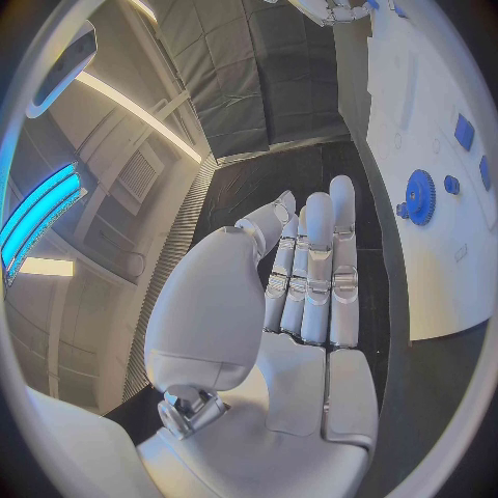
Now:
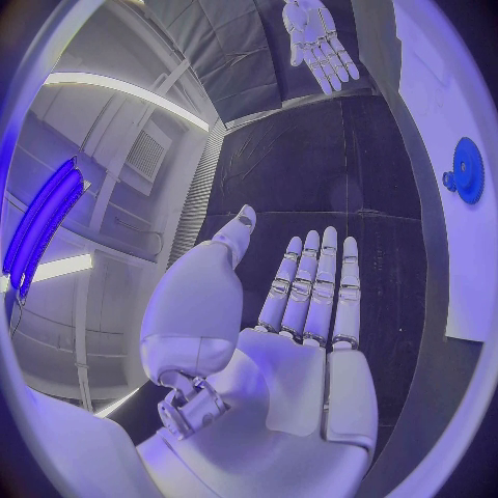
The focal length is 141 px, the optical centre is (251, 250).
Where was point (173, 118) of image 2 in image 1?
[168, 145]
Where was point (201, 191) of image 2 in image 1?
[188, 219]
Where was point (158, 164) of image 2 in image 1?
[148, 186]
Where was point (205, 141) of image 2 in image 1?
[196, 172]
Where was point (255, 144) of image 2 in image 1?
[242, 182]
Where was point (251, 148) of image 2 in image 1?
[238, 185]
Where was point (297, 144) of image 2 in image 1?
[280, 185]
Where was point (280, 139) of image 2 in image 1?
[265, 179]
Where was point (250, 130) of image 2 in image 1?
[239, 168]
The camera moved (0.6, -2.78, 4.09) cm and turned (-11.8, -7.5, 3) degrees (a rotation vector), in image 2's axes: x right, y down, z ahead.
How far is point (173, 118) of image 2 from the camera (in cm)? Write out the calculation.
Same point in image 1: (168, 145)
Lens distortion: too large to triangulate
Estimated depth: about 154.1 cm
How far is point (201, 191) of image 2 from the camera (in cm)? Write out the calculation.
Same point in image 1: (188, 219)
Lens distortion: too large to triangulate
Estimated depth: about 115.4 cm
